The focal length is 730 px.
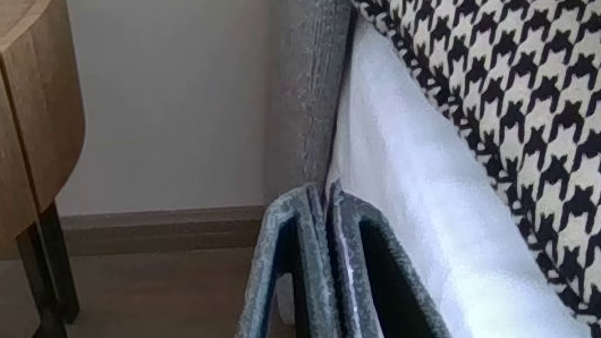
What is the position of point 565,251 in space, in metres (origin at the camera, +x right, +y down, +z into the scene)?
(0.119, 0.038, 0.337)

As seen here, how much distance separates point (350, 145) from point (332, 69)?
5.8 cm

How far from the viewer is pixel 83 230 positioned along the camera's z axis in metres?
1.154

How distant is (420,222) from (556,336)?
0.116 meters

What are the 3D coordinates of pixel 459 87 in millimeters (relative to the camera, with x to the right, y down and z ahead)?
(88, -44, 421)

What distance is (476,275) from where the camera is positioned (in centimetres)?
39.4

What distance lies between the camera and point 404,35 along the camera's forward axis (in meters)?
0.446

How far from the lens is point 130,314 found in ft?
3.705

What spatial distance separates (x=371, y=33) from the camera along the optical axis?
1.716ft

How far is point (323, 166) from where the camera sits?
0.615m

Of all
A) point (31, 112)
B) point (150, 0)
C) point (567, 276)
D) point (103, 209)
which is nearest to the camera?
point (567, 276)

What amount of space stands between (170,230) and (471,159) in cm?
80.2

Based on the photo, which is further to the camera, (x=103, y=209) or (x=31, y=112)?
(x=103, y=209)

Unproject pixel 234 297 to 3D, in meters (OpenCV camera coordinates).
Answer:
(-0.108, 0.206, 1.157)

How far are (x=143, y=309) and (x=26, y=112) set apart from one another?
66.7 cm

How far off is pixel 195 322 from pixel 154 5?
0.519 metres

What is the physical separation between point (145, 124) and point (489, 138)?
637 millimetres

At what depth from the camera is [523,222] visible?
1.215 ft

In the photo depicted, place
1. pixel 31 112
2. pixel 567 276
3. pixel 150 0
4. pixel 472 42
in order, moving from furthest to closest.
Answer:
pixel 150 0 → pixel 31 112 → pixel 472 42 → pixel 567 276

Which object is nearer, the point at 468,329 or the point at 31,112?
the point at 468,329

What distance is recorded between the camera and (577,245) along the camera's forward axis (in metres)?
0.334

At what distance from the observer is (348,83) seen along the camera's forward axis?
0.547 m

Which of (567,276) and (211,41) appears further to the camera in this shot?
(211,41)
